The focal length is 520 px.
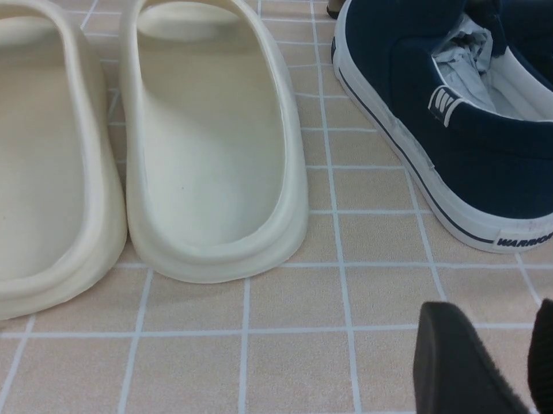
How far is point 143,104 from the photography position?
1.123 ft

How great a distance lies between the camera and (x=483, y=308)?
12.23 inches

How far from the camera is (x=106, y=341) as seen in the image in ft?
0.946

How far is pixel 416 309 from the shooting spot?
312mm

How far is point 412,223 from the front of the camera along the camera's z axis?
1.175 feet

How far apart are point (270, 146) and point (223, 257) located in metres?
0.099

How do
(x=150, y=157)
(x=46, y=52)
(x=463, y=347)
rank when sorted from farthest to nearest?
1. (x=46, y=52)
2. (x=150, y=157)
3. (x=463, y=347)

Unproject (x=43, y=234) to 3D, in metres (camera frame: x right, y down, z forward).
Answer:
(-0.140, 0.017, 0.321)

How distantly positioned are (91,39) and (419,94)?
0.322 metres

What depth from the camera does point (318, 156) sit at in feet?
1.327

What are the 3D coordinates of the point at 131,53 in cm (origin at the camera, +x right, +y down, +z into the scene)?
(-10.0, -10.6, 36.6)

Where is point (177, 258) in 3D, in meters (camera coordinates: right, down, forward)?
(-0.057, 0.030, 0.301)

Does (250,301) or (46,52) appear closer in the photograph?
(250,301)

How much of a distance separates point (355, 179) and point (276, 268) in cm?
10.3

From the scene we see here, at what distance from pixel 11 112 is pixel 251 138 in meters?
0.174

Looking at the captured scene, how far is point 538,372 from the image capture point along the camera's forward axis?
113 millimetres

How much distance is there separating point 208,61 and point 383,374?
281mm

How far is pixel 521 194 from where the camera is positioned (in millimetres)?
305

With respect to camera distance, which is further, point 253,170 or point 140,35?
point 140,35

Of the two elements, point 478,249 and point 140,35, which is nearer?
point 478,249

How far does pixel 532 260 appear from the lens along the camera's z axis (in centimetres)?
33.9

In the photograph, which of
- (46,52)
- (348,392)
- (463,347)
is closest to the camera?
(463,347)
